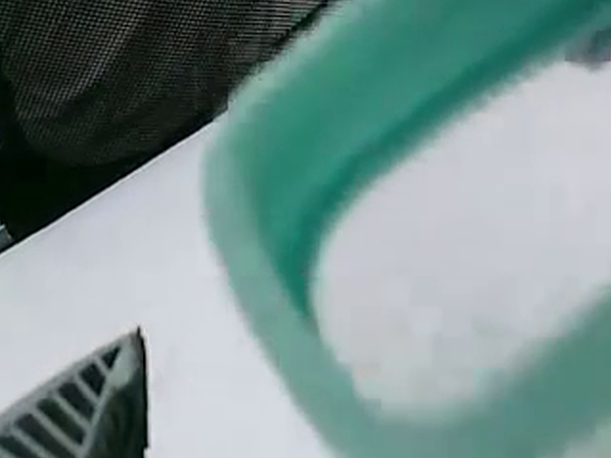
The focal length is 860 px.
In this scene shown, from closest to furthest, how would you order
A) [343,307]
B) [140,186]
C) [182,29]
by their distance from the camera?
[343,307] → [140,186] → [182,29]

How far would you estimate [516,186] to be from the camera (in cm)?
36.0

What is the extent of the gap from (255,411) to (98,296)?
0.134 meters

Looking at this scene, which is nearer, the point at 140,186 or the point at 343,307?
the point at 343,307

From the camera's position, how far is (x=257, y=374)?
0.341 meters

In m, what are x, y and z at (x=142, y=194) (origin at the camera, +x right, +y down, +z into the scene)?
(-0.092, -0.019, 0.482)

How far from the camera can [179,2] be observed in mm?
680

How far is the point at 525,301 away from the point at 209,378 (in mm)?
125

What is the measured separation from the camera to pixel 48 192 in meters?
0.753

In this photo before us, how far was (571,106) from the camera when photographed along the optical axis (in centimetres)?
38.2

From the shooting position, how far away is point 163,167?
49.3 centimetres

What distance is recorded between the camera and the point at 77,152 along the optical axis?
736 mm

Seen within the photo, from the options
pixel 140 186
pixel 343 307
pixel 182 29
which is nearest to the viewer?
pixel 343 307

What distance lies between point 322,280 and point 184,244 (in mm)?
91

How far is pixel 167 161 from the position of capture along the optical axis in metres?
0.498

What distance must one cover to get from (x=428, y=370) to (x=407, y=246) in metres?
0.067

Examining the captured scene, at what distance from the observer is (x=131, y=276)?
427 mm

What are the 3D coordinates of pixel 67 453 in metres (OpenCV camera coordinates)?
(-0.027, 0.026, 0.098)

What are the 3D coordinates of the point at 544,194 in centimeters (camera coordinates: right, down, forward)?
(9.2, -1.4, 35.0)
